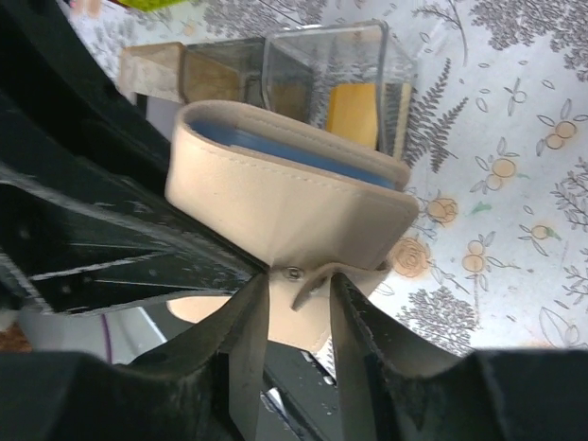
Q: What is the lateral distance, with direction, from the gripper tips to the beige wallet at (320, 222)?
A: Right by 7 mm
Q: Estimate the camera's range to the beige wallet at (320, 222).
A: 129 mm
